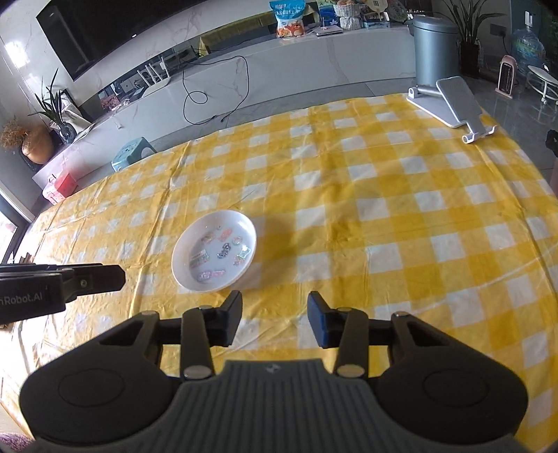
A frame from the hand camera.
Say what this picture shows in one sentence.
A black gripper is held over a table with a yellow and white checked cloth, with a white plate on it and various items around the far edges.
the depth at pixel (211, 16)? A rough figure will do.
Approximately 43 inches.
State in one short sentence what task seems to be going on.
The gripper seems to be working at a table with a plate on it, but the exact task isn't clear.
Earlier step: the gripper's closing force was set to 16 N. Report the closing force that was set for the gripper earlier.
The closing force was set to 16 N.
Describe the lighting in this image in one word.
Bright
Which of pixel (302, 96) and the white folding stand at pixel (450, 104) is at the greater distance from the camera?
Pixel (302, 96).
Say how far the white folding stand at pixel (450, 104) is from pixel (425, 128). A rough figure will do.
Approximately 2 inches.
